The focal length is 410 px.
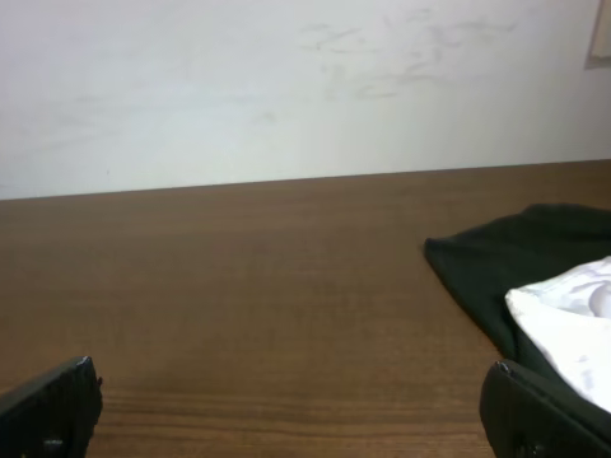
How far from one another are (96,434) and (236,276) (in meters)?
0.188

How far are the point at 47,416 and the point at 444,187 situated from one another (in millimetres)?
553

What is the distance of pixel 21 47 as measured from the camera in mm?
546

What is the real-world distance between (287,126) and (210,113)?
0.363 ft

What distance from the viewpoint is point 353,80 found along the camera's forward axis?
0.562 m

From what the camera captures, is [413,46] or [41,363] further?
[413,46]

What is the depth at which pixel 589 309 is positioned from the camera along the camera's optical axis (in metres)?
0.330

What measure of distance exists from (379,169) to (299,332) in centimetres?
34.8

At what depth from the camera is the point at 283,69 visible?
21.86 inches

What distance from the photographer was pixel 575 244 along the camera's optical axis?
410 mm

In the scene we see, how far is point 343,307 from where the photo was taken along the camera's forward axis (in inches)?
14.60

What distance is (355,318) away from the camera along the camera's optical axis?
1.169 ft

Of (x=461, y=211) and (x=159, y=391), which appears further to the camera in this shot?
(x=461, y=211)

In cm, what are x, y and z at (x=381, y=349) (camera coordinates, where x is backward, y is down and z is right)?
(-32.4, 9.4, 5.9)

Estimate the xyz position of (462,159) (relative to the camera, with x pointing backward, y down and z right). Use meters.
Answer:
(-0.612, -0.102, 0.230)

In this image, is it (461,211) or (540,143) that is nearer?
(461,211)

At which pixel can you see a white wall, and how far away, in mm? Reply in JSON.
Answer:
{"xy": [267, 88], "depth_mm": 568}

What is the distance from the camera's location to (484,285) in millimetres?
369
